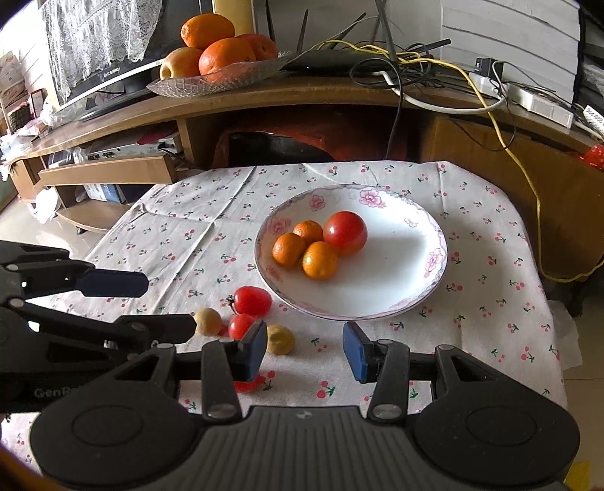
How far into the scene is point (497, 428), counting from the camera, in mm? About 42 millimeters.
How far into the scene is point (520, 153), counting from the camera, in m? About 0.282 meters.
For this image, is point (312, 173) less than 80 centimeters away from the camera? Yep.
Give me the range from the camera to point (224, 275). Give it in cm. About 27.6 centimeters.
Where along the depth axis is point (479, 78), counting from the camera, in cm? About 34.3 centimeters.
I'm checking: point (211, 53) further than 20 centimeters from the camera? Yep.
